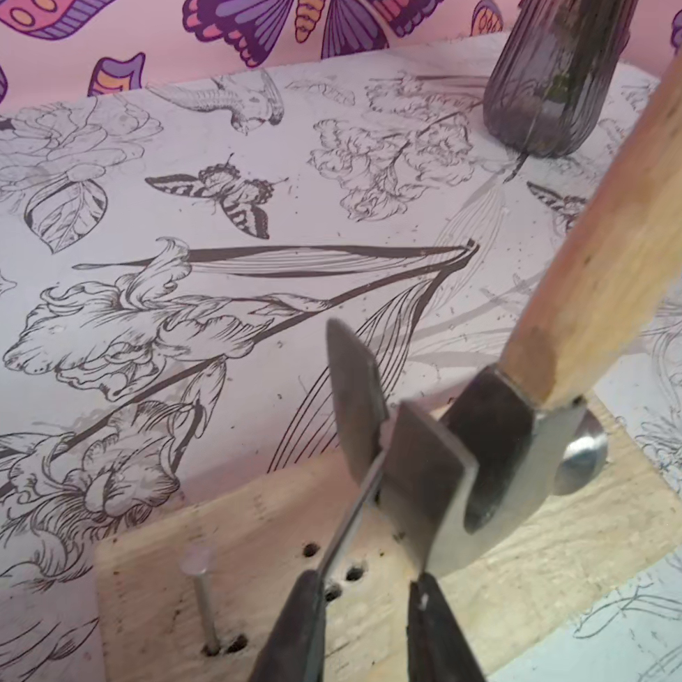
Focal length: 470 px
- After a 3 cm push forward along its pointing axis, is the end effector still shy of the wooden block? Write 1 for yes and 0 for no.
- 1
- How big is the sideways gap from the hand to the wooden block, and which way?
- right by 8.5 cm
